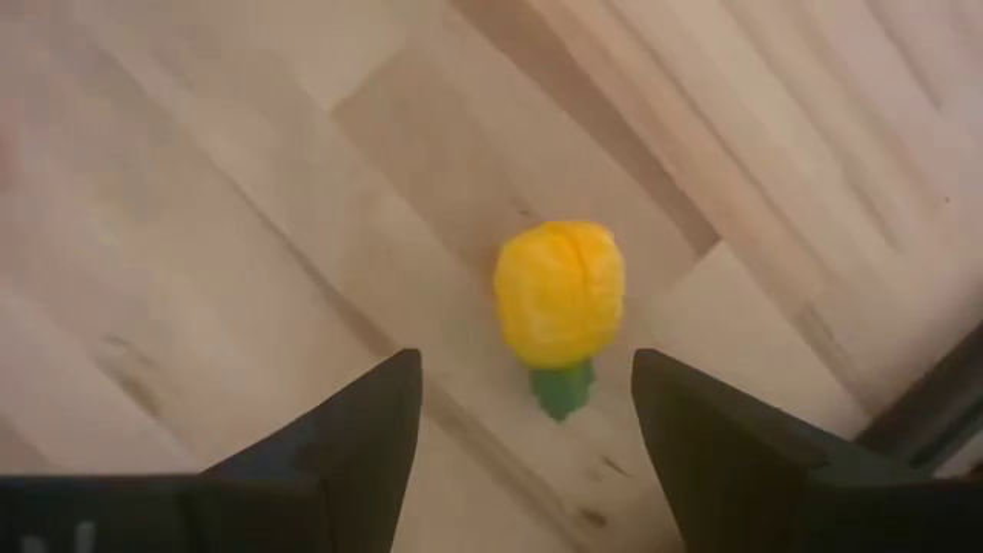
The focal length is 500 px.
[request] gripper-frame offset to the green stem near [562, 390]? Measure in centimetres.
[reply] 1.9 right, 5.3 down, 7.1 forward
